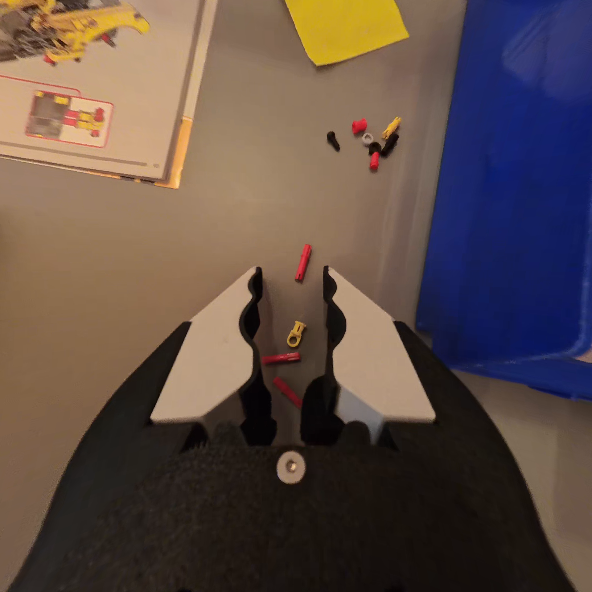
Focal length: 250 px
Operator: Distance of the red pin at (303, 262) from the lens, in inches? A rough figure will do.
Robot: The red pin at (303, 262) sits 6in from the camera.
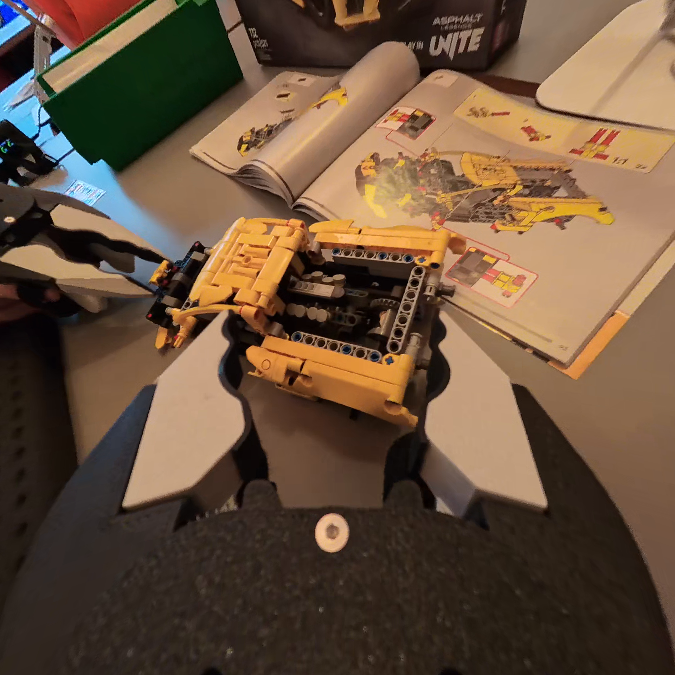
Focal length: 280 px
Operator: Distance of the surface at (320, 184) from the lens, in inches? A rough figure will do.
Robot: The surface at (320, 184) sits 10in from the camera.
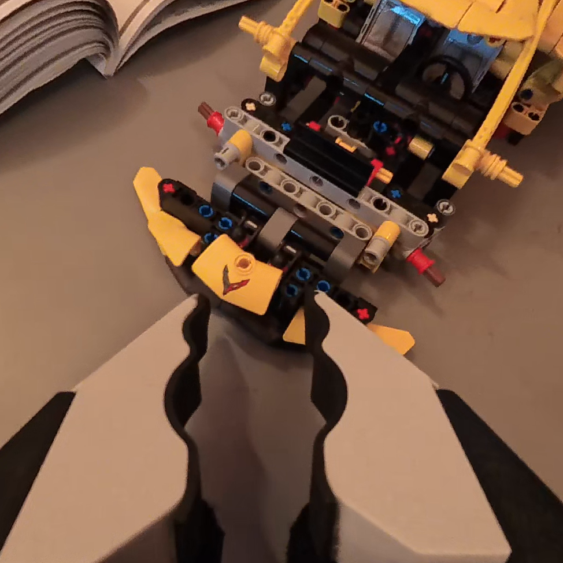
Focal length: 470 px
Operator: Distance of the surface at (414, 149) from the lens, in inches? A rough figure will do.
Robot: The surface at (414, 149) sits 7in from the camera.
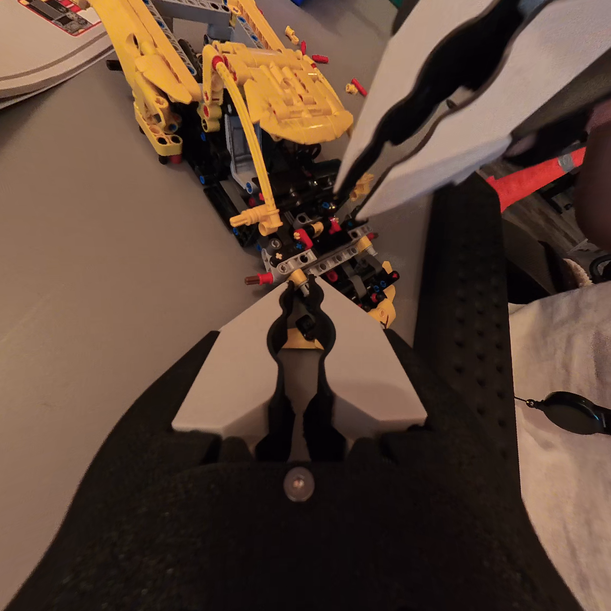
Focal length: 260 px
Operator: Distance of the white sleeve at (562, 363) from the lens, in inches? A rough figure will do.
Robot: The white sleeve at (562, 363) sits 9in from the camera.
